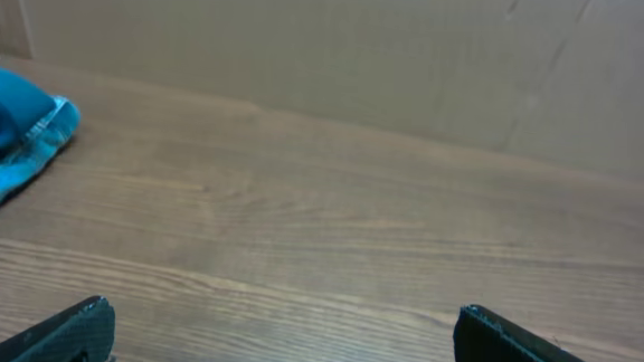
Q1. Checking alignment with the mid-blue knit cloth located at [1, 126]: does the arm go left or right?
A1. left

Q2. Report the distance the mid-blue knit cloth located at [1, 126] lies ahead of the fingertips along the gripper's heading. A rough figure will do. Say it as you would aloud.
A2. twenty-two centimetres

